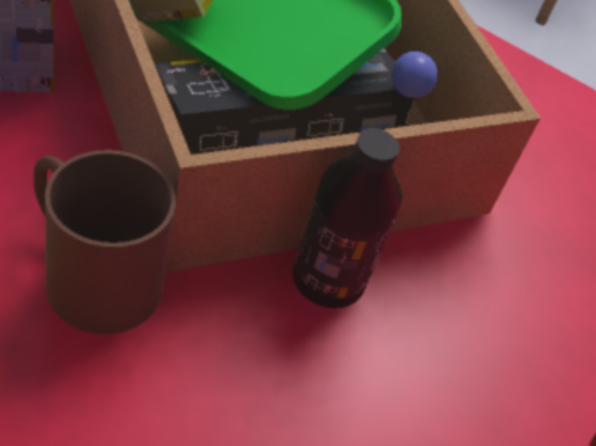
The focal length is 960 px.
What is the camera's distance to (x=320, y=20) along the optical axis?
32.31 inches

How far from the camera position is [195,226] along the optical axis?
71.6cm

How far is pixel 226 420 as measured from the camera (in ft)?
2.220

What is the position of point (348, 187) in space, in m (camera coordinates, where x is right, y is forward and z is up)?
(0.035, 0.671, 0.025)

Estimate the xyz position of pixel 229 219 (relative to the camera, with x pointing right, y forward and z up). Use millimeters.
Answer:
(-51, 725, 2)

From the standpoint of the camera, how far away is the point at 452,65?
85.9 centimetres

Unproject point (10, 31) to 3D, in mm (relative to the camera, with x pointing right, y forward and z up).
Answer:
(-234, 790, 156)

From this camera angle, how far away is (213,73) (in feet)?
2.600

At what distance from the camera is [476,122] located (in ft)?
2.460

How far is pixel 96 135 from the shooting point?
82.7 cm

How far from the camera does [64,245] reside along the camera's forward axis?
25.11 inches

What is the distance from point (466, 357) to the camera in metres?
0.752
